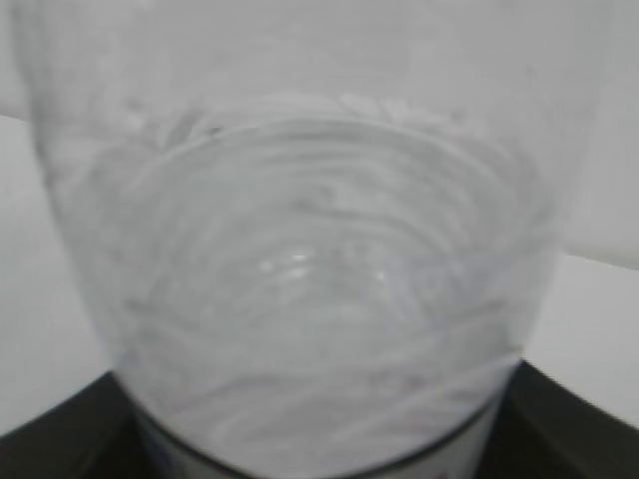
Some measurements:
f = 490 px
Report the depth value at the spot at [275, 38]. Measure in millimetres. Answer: Maybe 388 millimetres.
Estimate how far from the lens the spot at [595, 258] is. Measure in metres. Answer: It's 0.396 metres away.
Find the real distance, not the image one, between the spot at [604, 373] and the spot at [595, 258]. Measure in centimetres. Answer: Around 13.2 centimetres, point to point.
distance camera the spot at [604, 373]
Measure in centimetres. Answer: It's roughly 29.2 centimetres from the lens.
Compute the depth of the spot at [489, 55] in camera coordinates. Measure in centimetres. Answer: Roughly 34.5 centimetres from the viewpoint.
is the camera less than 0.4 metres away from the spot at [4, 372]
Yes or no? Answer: Yes
